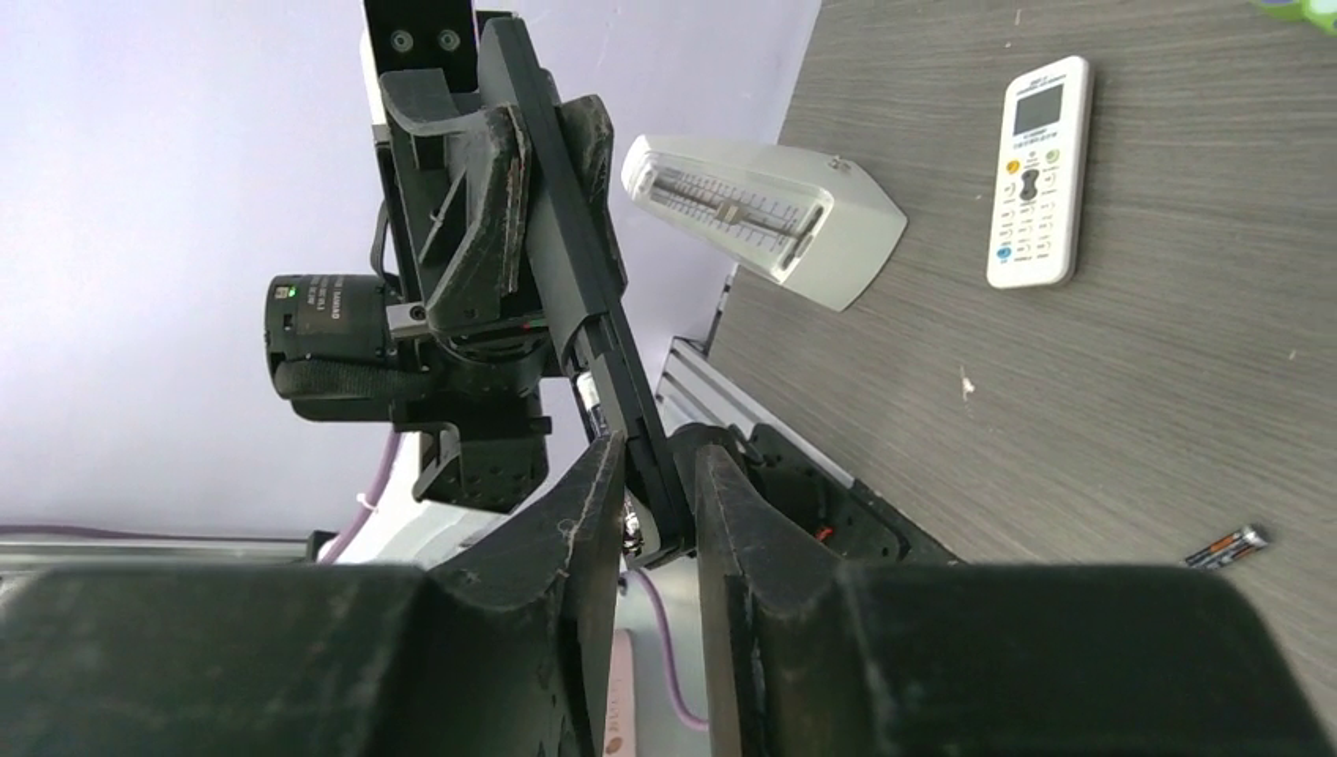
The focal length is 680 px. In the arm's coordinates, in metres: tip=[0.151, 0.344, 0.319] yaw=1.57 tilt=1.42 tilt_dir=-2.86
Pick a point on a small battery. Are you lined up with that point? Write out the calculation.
Small battery: pixel (1232, 548)
Spot straight below the gripper: (1308, 547)
Error right in the picture ≈ -0.025 m
Error up in the picture ≈ 0.001 m
Picture right, in the arm's axes = (cos(yaw), sin(yaw)) = (cos(1.57), sin(1.57)) = (0.001, 1.000)
Picture up, in the arm's axes = (-sin(yaw), cos(yaw)) = (-1.000, 0.001)
Move = error right × picture right + error up × picture up = -0.025 × (0.001, 1.000) + 0.001 × (-1.000, 0.001) = (-0.001, -0.025) m
Goal = tip + move = (0.151, 0.344) + (-0.001, -0.025) = (0.150, 0.319) m
Length of the move = √((-0.001)² + (-0.025)²) = 0.025 m
Lined up (within 0.02 m)? 0.025 ≥ 0.02, so no
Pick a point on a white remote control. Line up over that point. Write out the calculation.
White remote control: pixel (1046, 106)
Spot straight below the gripper: (1308, 547)
Error right in the picture ≈ -0.041 m
Error up in the picture ≈ 0.253 m
Picture right, in the arm's axes = (cos(yaw), sin(yaw)) = (cos(1.57), sin(1.57)) = (0.001, 1.000)
Picture up, in the arm's axes = (-sin(yaw), cos(yaw)) = (-1.000, 0.001)
Move = error right × picture right + error up × picture up = -0.041 × (0.001, 1.000) + 0.253 × (-1.000, 0.001) = (-0.253, -0.041) m
Goal = tip + move = (0.151, 0.344) + (-0.253, -0.041) = (-0.102, 0.303) m
Length of the move = √((-0.253)² + (-0.041)²) = 0.256 m
Already lined up (within 0.02 m)? 0.256 ≥ 0.02, so no
